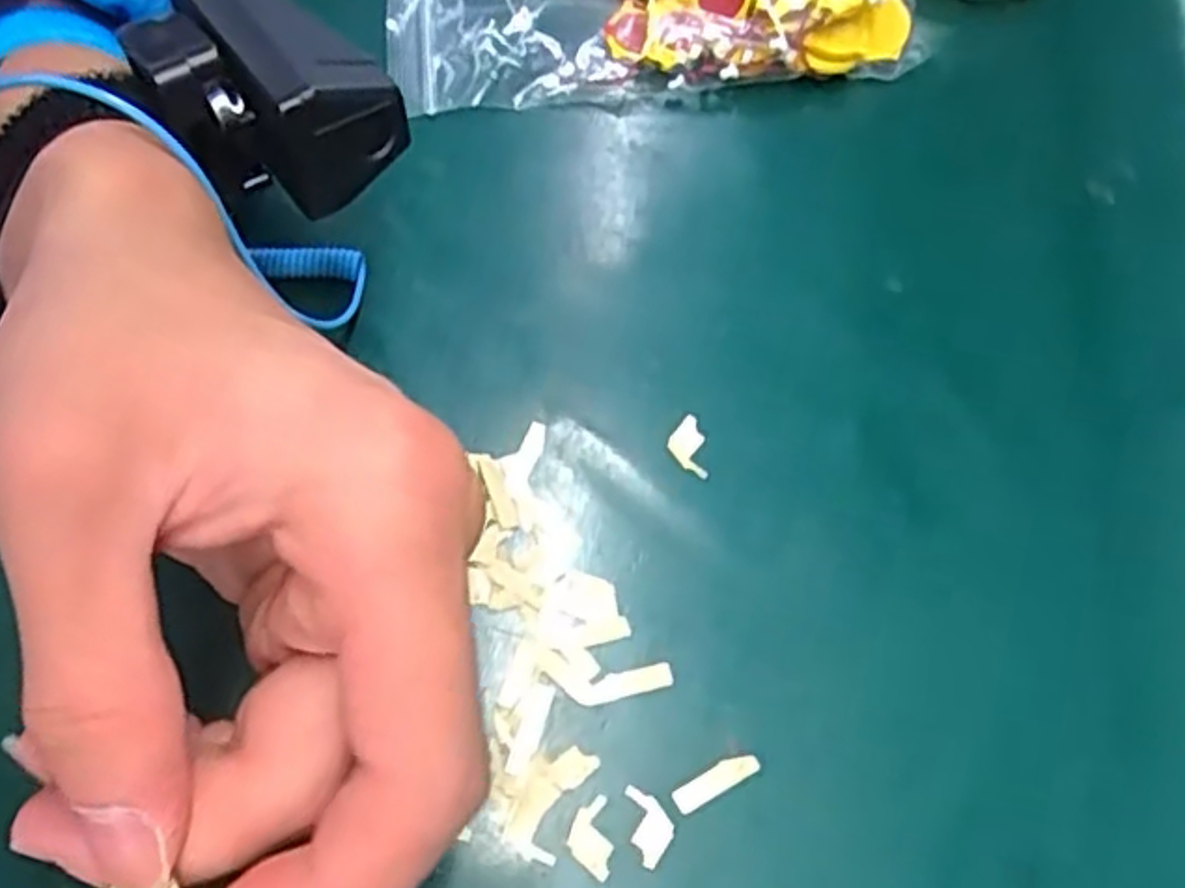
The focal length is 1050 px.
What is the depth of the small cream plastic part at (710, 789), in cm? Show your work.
Opposite edges: (674, 808), (755, 757)
Real size ≈ 2.3 cm
Size in the image = √((755 - 674)² + (808 - 757)²) = 96 px
Distance = focal length · real size / size in the image = 1050 · 2.3 / 96 = 25.2 cm
